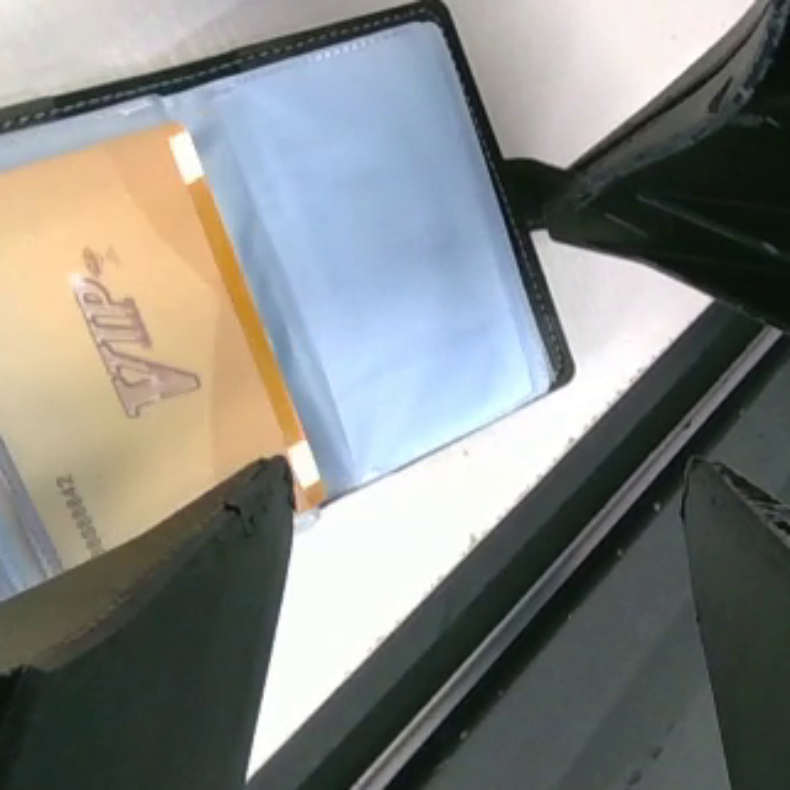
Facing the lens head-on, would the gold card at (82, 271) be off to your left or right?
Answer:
right
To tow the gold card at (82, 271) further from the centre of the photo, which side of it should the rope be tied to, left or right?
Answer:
left
